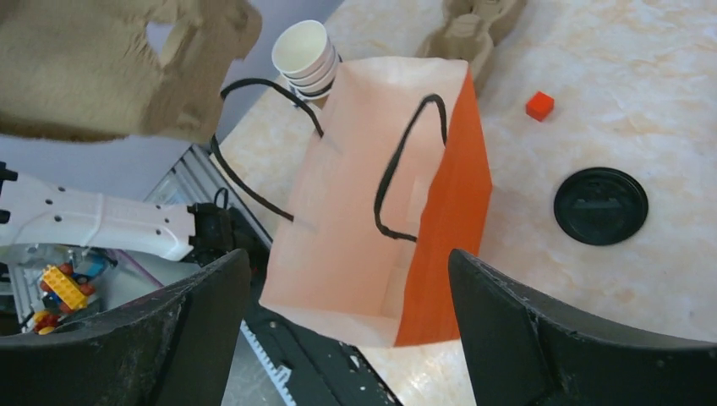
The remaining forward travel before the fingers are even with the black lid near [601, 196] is 202 millimeters.
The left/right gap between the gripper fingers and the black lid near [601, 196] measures 290 millimeters to the right.
